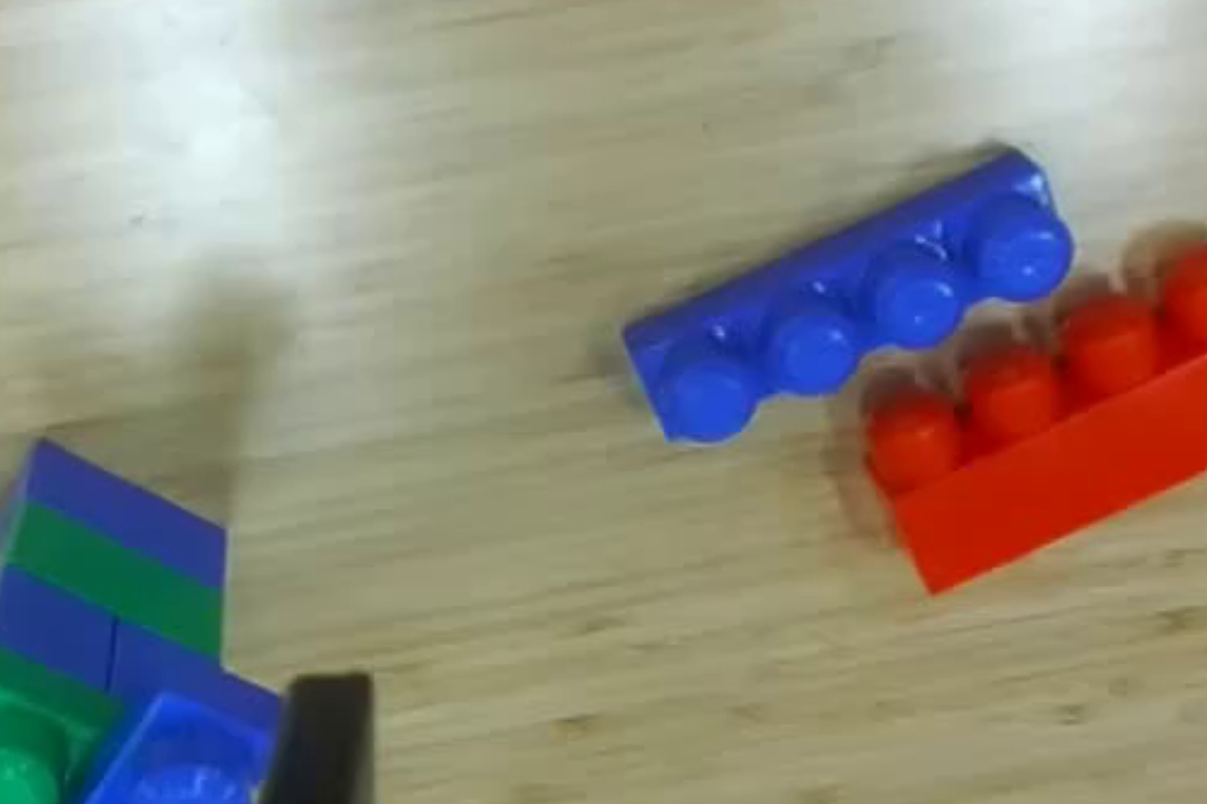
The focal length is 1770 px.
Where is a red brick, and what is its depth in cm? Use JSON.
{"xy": [1097, 445], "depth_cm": 52.5}
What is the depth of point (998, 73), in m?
0.499
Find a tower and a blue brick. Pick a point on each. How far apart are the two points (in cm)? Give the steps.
Tower: pixel (126, 575), depth ≈ 47.7 cm
Blue brick: pixel (853, 303), depth ≈ 49.9 cm
Difference across the image ≈ 21.4 cm
Depth difference = 49.9 - 47.7 = 2.2 cm
Straight-line distance = √(difference across the image² + depth difference²) = √(21.4² + 2.2²) = 21.5 cm
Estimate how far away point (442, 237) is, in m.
0.502
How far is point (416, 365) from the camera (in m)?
0.520
